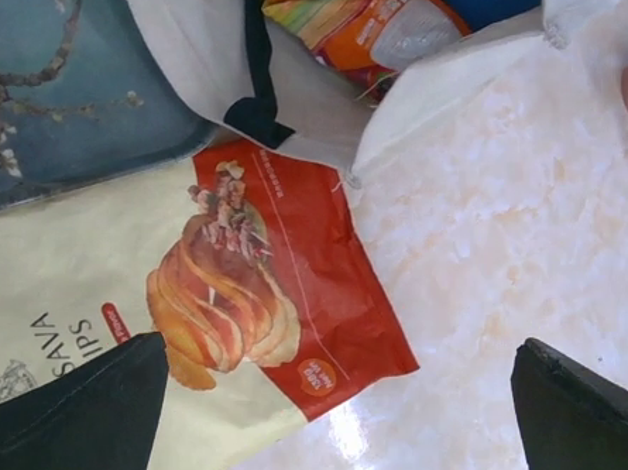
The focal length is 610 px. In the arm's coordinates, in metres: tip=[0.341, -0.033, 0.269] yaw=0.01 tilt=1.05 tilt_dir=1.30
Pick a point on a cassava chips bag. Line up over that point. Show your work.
Cassava chips bag: at (205, 250)
Where the gripper would land: (150, 349)
Gap right in the image ≈ 0.027 m
Gap up in the image ≈ 0.060 m
Image right, in the arm's axes = (cos(yaw), sin(yaw)) = (cos(0.01), sin(0.01)) = (1.000, 0.010)
Image up, in the arm's axes = (-sin(yaw), cos(yaw)) = (-0.010, 1.000)
Move = gap right * image right + gap up * image up = 0.027 * (1.000, 0.010) + 0.060 * (-0.010, 1.000) = (0.026, 0.060) m
Goal = tip + move = (0.341, -0.033) + (0.026, 0.060) = (0.367, 0.027) m
Length of the move = sqrt(0.026^2 + 0.060^2) = 0.065 m
Lined up already (within 0.02 m)? 0.065 >= 0.02, so no
